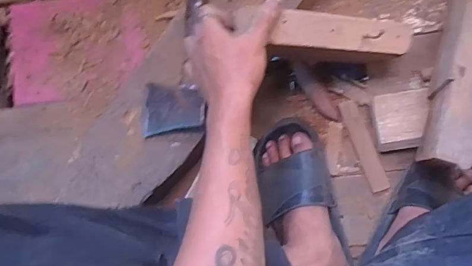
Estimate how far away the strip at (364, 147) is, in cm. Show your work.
Edge pixels: (344, 99), (381, 192)
Real size ≈ 15.7 cm
Size in pixels = √((381 − 344)² + (192 − 99)²) = 100 px
Focal length ≈ 410 px
Distance from the camera = focal length × real size ÷ size in pixels = 410 × 15.7 ÷ 100 = 64.4 cm
